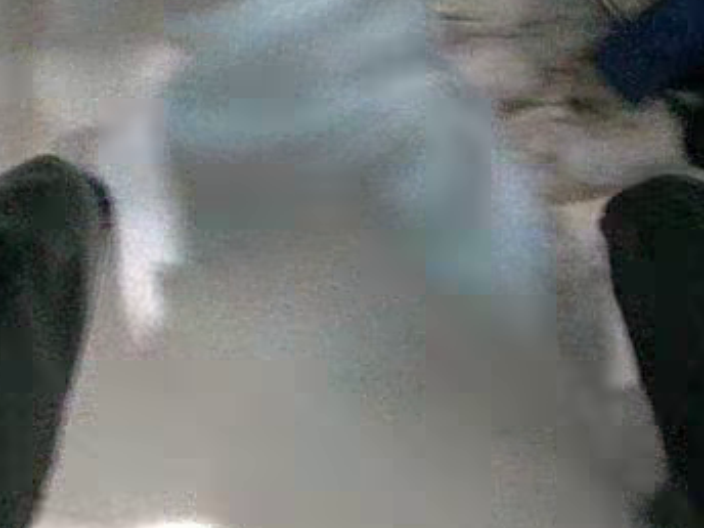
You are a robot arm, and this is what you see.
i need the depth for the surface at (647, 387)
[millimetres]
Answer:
94 mm
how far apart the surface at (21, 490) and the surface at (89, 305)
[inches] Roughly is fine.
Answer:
1 in
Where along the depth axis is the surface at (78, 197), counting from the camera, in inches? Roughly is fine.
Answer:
4 in
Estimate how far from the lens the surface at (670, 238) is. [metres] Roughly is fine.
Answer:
0.09 m
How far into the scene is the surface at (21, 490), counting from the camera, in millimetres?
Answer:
73 mm
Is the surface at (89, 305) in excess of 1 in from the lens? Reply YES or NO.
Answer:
YES
